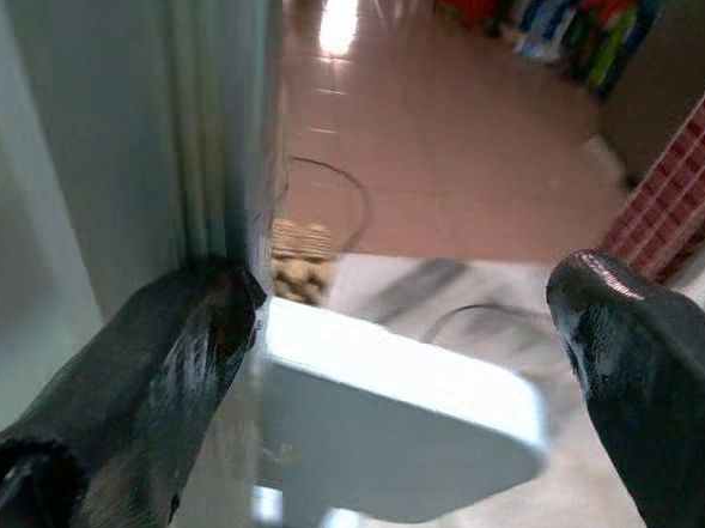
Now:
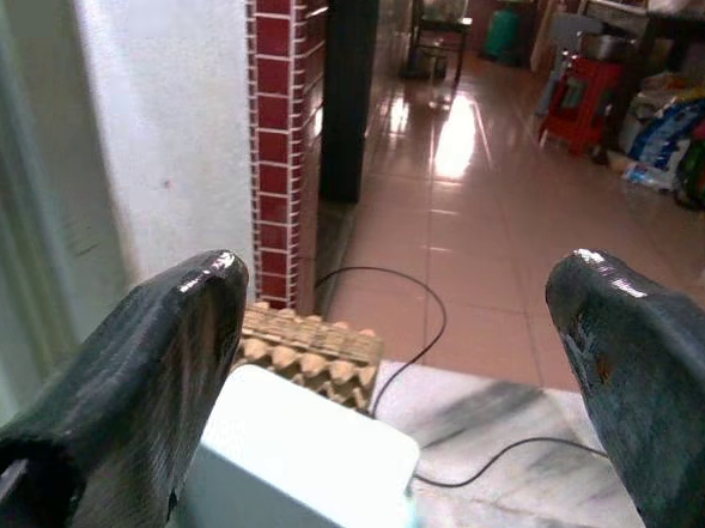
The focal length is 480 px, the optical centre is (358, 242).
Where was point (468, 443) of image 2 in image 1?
[411, 317]
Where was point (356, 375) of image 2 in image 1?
[311, 272]
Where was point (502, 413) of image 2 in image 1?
[433, 289]
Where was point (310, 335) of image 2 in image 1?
hidden
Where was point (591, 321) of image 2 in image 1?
on the gripper
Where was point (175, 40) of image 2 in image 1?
out of view
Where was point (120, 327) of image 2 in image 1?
on the gripper
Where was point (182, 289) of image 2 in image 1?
on the gripper
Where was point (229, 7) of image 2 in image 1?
out of view
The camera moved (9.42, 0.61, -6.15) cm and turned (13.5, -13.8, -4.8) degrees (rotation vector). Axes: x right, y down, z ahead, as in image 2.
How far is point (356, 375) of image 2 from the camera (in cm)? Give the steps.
Match in image 1: (311, 272)
Lens distortion: small
Without the rotation = (311, 272) rotated by (-13.5, 13.8, 4.8) degrees = (421, 391)
Shift in x = 421 - 356 = 65 px
Pixels from centre = 421 - 358 = 63 px
Depth = (focal length * move right - pixels from centre * move ahead) / shift = (480 * 9.42 - 63 * (-6.15)) / 65 = (4521.6 - (-387.45)) / 65 = 4909.05 / 65 = 75.5 cm
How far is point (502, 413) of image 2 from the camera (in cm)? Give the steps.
Match in image 1: (433, 289)
Lens distortion: small
Without the rotation = (433, 289) rotated by (-13.5, 13.8, 4.8) degrees = (557, 429)
Shift in x = 557 - 502 = 55 px
Pixels from centre = 557 - 358 = 199 px
Depth = (focal length * move right - pixels from centre * move ahead) / shift = (480 * 9.42 - 199 * (-6.15)) / 55 = (4521.6 - (-1223.85)) / 55 = 5745.45 / 55 = 104.5 cm
